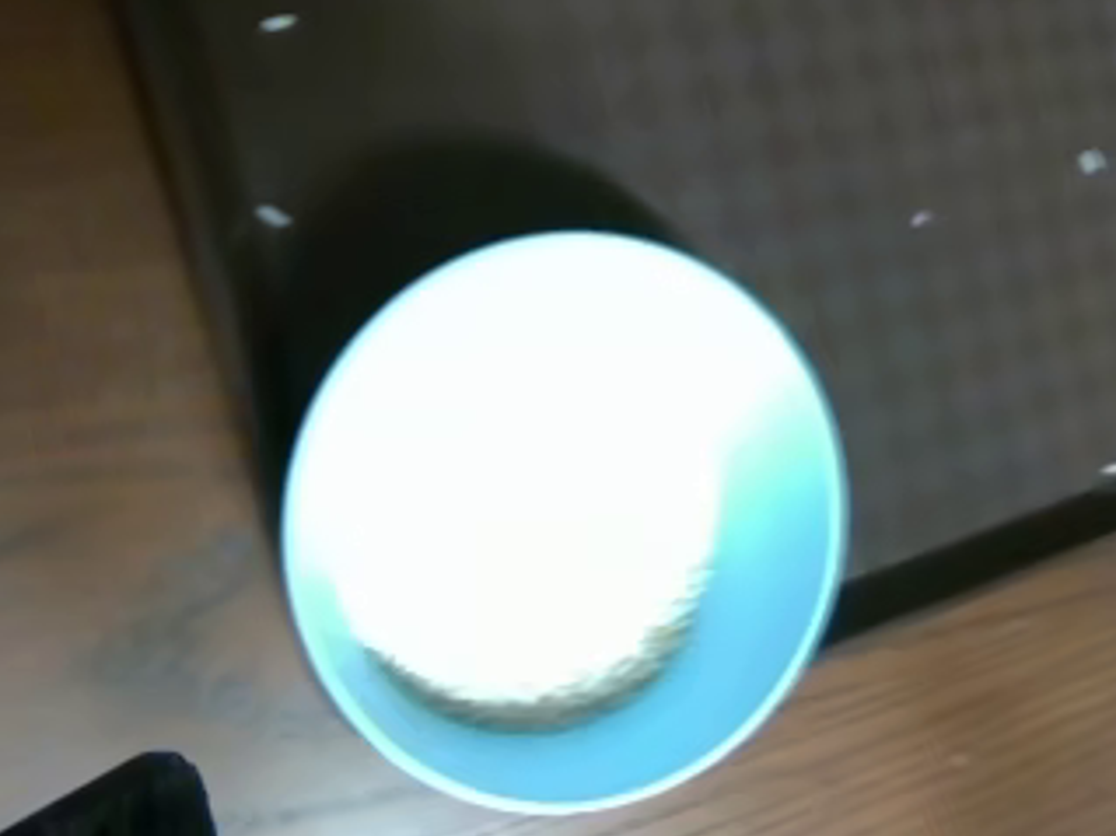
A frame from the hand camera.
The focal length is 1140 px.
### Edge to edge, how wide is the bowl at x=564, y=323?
roughly 12.0 centimeters

